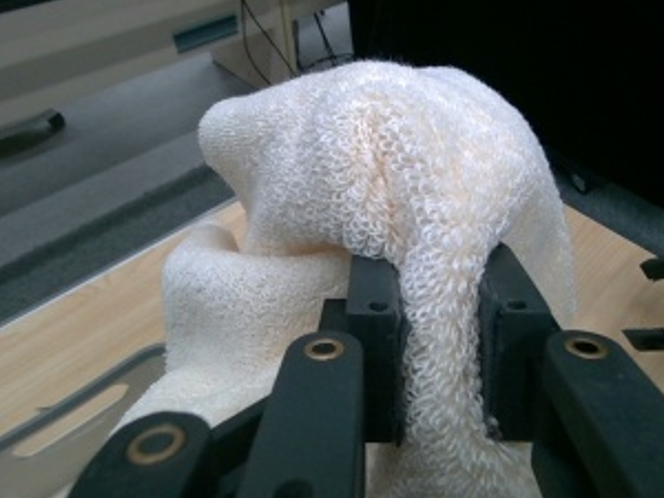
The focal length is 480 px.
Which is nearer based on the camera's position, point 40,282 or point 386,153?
point 386,153

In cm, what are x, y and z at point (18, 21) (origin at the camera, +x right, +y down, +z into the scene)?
(-72.8, -53.4, 119.0)

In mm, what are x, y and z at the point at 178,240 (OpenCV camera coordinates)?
(-184, -11, 601)

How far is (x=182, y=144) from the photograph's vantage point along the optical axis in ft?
5.733

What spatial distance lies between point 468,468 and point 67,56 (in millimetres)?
1498

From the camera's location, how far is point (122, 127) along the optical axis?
1835 mm

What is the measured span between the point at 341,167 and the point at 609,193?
1512 mm

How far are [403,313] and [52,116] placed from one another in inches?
82.12

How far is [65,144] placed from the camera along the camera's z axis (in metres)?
1.771

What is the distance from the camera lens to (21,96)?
1.282 meters

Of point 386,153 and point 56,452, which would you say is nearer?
point 386,153

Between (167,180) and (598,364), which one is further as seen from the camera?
(167,180)

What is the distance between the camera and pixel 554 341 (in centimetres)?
7.1

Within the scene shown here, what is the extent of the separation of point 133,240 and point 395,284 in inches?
58.07

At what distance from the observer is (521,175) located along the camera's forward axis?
0.097 metres

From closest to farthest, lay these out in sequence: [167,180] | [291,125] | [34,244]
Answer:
[291,125]
[34,244]
[167,180]

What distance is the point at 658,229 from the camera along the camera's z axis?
1241mm

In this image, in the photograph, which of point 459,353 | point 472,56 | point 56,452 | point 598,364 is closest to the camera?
point 598,364

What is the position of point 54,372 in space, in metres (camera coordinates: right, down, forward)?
(-0.269, 0.121, 0.494)

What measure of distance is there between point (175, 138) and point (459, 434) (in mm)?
1839

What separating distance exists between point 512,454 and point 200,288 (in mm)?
84

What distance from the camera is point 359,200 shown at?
0.095 metres

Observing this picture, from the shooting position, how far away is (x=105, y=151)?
1.736m
